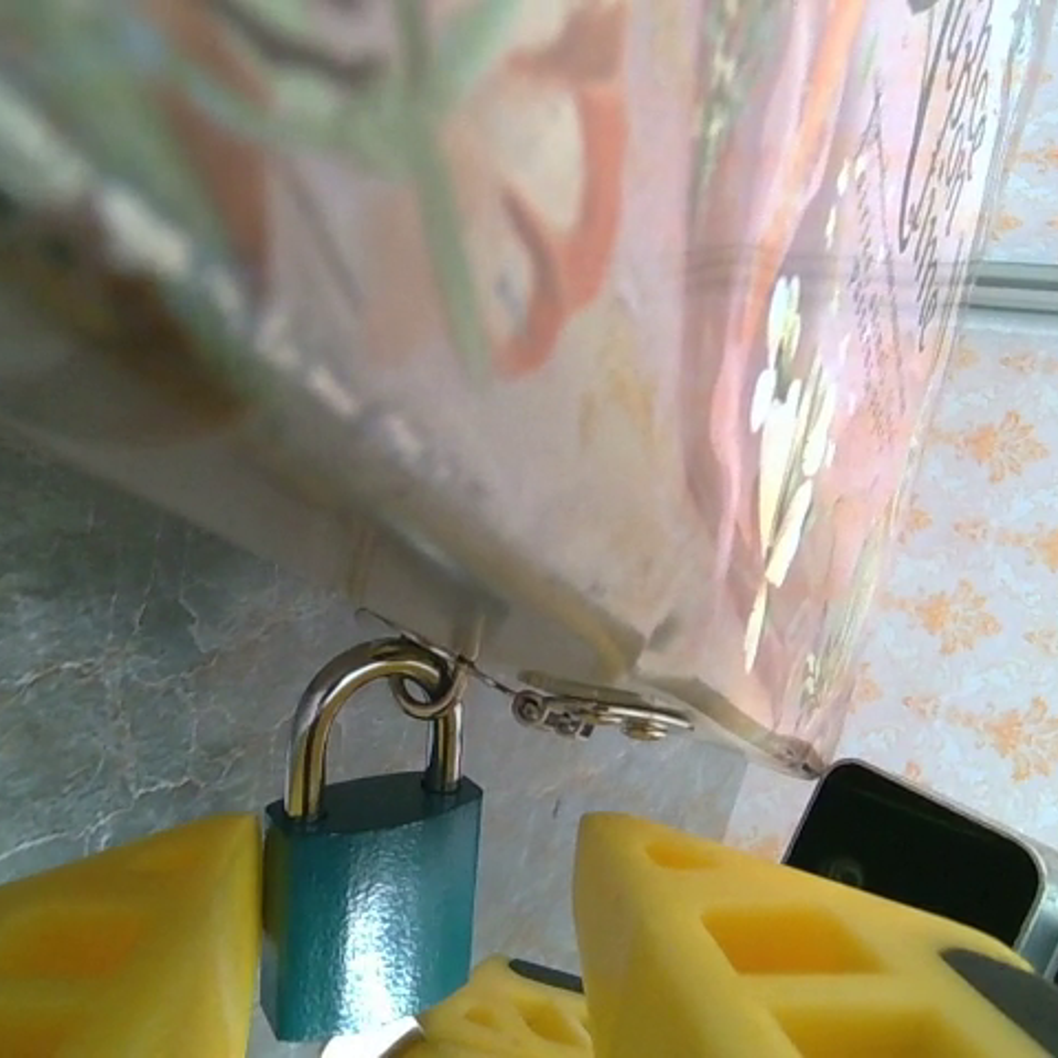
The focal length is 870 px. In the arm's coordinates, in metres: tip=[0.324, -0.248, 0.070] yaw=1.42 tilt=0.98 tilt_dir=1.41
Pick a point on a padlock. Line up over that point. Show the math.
Padlock: pixel (369, 858)
Going straight down, the gripper lands at: (421, 852)
Gap right in the picture: about -0.006 m
Gap up in the picture: about 0.003 m
Picture right, in the arm's axes = (cos(yaw), sin(yaw)) = (cos(1.42), sin(1.42)) = (0.150, 0.989)
Picture up, in the arm's axes = (-sin(yaw), cos(yaw)) = (-0.989, 0.150)
Move = gap right * picture right + gap up * picture up = -0.006 * (0.150, 0.989) + 0.003 * (-0.989, 0.150) = (-0.004, -0.005) m
New position = tip + move = (0.324, -0.248) + (-0.004, -0.005) = (0.320, -0.253) m
Distance to move = sqrt((-0.004)^2 + (-0.005)^2) = 0.006 m
Lined up before the move (within 0.02 m)? 0.006 < 0.02, so yes
